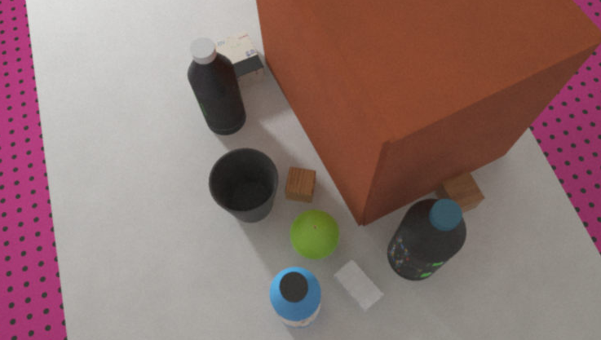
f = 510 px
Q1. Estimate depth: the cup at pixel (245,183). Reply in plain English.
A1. It's 72.5 centimeters away.

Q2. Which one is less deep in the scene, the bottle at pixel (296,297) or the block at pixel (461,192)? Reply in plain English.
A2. Going with the bottle.

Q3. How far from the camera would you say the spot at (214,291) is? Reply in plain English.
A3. Roughly 67.4 centimeters.

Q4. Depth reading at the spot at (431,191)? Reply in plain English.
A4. Its depth is about 71.2 centimeters.

